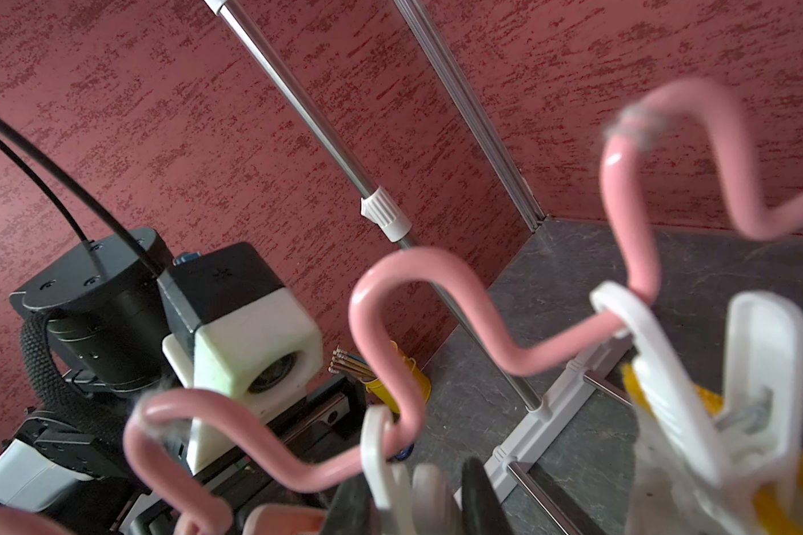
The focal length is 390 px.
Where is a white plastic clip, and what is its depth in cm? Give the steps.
Position in the image: (380, 210)
Edges: (368, 196), (402, 237)
Span in pixels = sqrt((402 - 368)^2 + (237 - 196)^2) = 53 px
True span ≈ 5.1 cm
Depth = focal length * true span / span in pixels = 390 * 5.1 / 53 = 37.5 cm
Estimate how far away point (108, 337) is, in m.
0.177
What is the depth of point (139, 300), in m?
0.178
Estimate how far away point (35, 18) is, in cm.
53.8
